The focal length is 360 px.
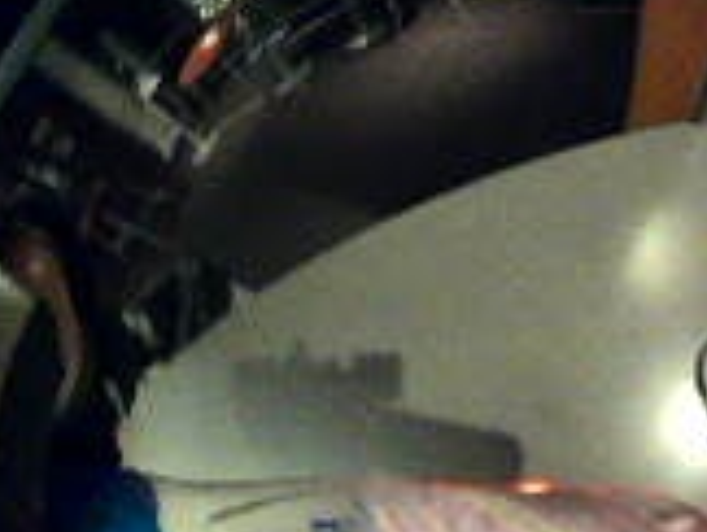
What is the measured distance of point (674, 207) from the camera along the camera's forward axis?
8.31 inches

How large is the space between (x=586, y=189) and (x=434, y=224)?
5.86 inches

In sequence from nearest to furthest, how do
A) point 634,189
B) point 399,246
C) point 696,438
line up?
1. point 696,438
2. point 634,189
3. point 399,246

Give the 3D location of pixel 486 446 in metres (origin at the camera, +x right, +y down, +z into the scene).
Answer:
(0.100, 0.146, 0.248)

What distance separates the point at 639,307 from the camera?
20.8 centimetres

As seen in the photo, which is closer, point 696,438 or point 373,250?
point 696,438

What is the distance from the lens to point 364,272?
0.381 metres

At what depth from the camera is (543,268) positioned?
26.7cm

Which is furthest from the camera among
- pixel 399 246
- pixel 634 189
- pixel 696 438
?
pixel 399 246

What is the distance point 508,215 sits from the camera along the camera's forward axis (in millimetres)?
302

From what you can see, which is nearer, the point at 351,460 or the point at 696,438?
the point at 696,438

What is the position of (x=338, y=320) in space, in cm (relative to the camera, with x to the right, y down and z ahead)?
(-1.7, 5.7, 38.3)

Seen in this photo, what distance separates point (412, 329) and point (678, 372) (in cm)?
23.3

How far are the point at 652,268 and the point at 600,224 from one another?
59 millimetres

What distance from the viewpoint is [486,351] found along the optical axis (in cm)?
27.4

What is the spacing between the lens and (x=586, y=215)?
257 millimetres

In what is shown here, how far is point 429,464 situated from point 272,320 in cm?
26.2

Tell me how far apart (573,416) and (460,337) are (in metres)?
0.117

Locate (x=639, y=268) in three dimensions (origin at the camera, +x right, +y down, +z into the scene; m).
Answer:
(0.218, -0.007, 0.217)

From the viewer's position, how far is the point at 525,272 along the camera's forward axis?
0.902 ft

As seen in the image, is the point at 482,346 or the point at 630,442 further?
the point at 482,346

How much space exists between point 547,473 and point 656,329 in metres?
0.144

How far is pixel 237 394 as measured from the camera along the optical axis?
0.459 meters
